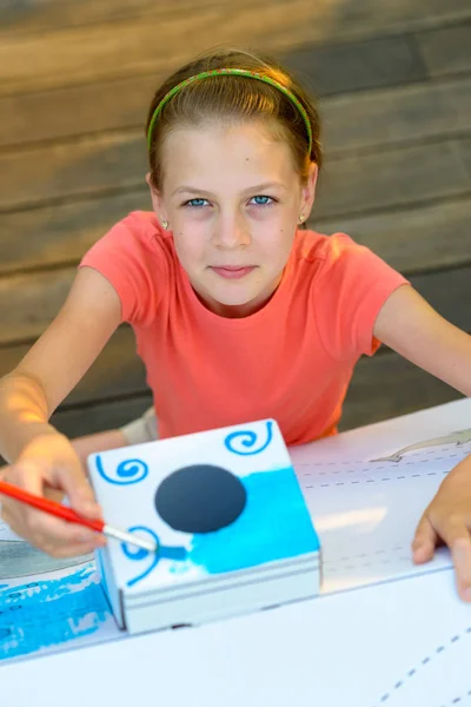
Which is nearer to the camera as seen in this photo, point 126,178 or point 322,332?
point 322,332

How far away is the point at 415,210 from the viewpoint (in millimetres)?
1926

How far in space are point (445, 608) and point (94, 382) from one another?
3.55 feet

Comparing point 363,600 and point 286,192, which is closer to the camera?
point 363,600

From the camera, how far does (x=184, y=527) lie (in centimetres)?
70

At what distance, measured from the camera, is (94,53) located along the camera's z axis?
84.3 inches

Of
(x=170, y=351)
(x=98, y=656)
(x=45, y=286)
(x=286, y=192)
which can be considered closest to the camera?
(x=98, y=656)

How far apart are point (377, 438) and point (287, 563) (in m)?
0.46

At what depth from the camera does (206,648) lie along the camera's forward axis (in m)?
0.72

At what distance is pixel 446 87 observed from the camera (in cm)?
208

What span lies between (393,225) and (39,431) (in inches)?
47.6

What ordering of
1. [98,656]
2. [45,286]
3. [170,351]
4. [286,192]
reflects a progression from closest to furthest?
[98,656]
[286,192]
[170,351]
[45,286]

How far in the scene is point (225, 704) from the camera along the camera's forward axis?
0.71 m

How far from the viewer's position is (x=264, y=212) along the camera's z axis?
104cm

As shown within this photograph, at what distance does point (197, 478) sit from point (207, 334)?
0.51 m

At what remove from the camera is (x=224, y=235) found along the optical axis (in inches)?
40.0

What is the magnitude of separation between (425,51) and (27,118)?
0.95 m

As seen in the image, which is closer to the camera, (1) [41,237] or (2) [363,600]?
(2) [363,600]

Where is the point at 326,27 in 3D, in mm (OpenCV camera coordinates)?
(221, -790, 2182)

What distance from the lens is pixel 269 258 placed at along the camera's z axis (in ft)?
3.53

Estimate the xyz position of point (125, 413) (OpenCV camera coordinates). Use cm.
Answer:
(-21, 11, 172)

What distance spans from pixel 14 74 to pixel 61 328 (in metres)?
1.22

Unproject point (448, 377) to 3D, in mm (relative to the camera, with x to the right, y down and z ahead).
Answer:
(256, 29, 1083)
